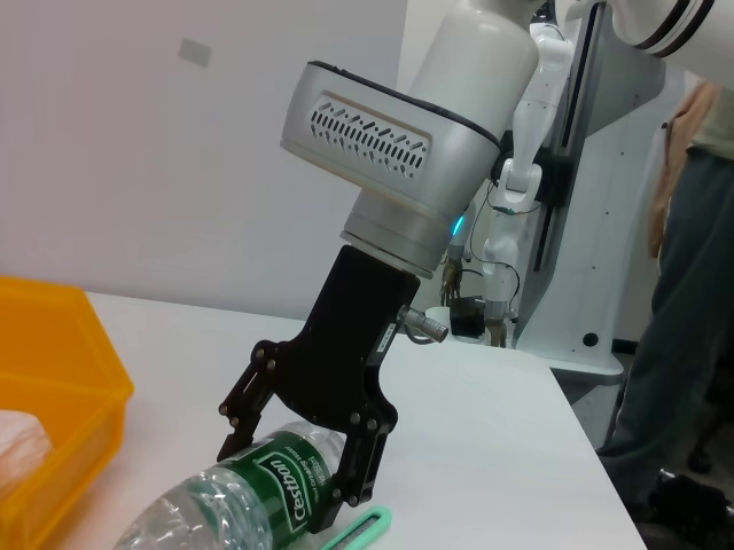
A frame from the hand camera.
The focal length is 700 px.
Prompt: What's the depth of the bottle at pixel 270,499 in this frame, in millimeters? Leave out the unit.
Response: 331

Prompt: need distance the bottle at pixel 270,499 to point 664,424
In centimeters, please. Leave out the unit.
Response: 132.6

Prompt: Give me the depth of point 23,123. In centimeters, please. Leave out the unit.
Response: 71.2

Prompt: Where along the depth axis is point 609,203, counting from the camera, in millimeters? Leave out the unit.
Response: 1877

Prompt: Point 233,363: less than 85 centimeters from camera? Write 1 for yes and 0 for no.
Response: 1

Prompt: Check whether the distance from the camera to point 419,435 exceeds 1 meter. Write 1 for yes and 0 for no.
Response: 0

